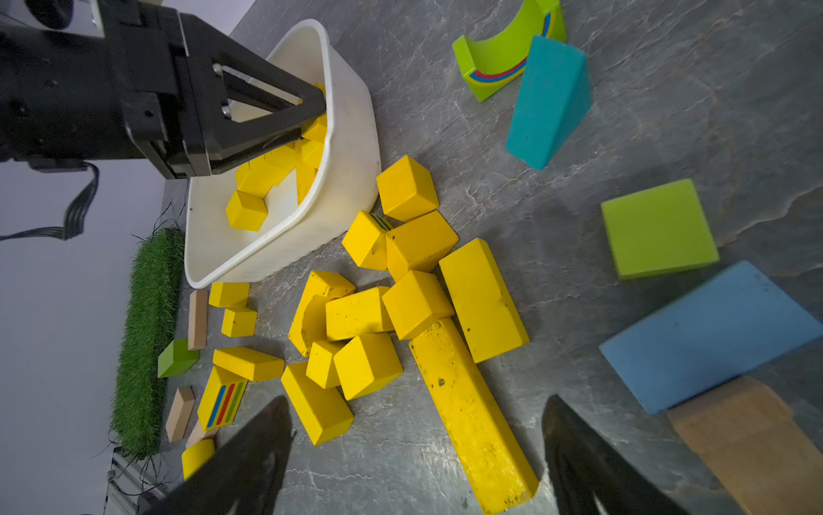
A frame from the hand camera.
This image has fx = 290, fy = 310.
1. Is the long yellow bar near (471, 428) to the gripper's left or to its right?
right
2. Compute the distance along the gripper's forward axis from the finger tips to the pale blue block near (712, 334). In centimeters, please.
2.3
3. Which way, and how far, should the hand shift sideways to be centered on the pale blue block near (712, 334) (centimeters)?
right by 11.3
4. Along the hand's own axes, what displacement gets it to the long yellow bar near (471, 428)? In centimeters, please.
right by 3.1, down by 6.2, forward by 3.7
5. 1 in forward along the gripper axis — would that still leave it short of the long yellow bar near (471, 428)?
yes
